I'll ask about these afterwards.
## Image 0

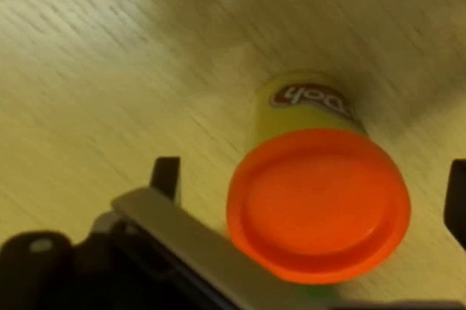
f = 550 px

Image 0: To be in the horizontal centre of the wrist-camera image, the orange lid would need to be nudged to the left.
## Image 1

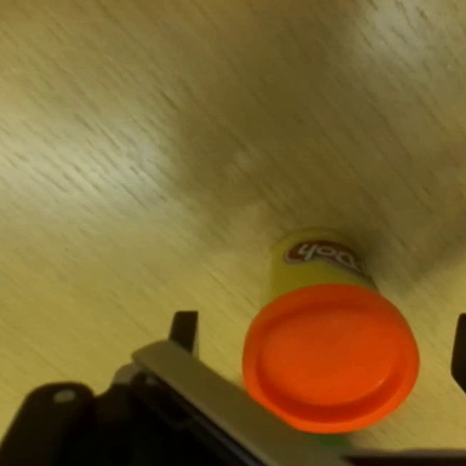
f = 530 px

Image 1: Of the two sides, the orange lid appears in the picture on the right.
